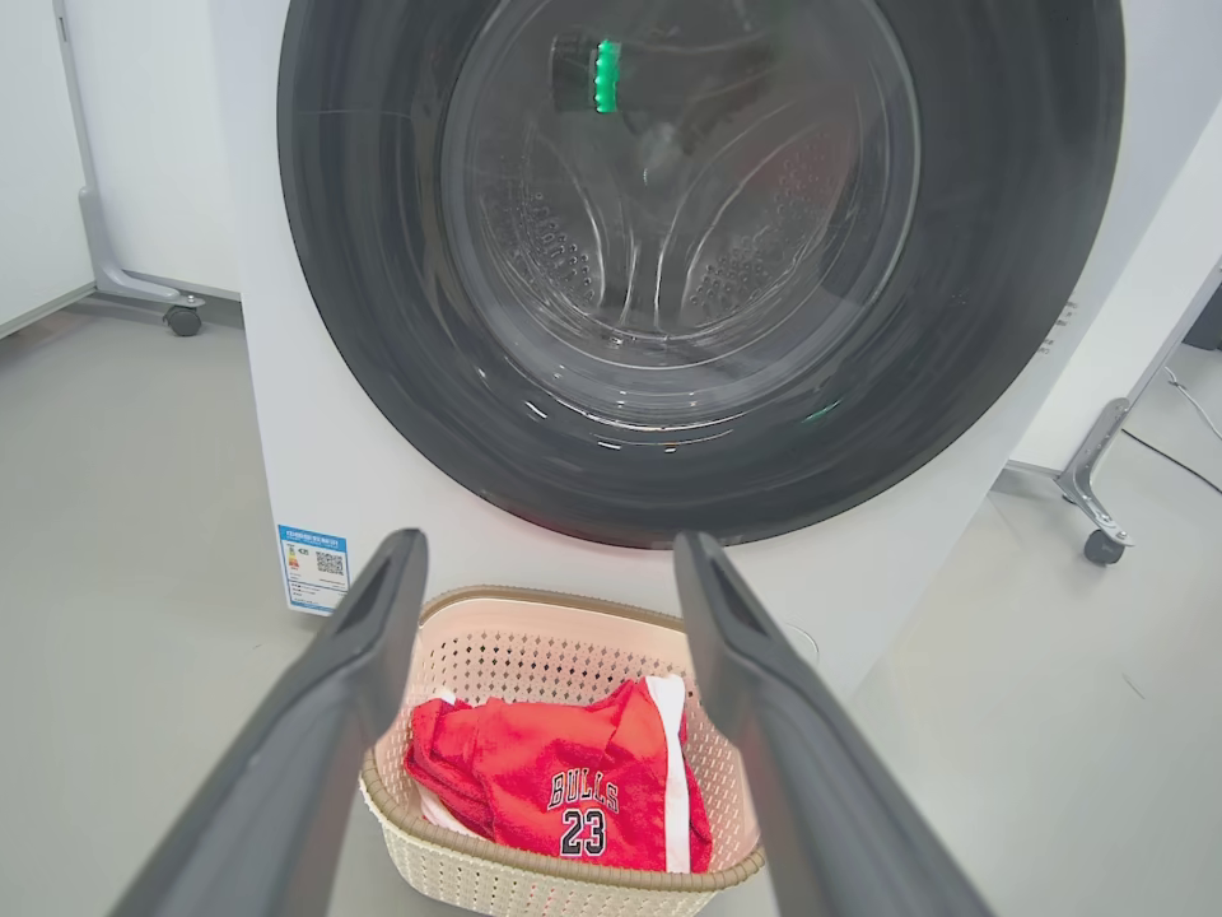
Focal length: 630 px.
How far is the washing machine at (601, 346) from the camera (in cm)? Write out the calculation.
Physical span ≈ 53.2 cm
Opposite edges: (250, 346), (1044, 346)
Span in the image = 1044 - 250 = 794 px
Distance from the camera = focal length · physical span / span in the image = 630 · 53.2 / 794 = 42.2 cm
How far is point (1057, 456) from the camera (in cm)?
103.8
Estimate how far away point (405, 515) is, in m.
0.534
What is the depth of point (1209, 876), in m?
0.518
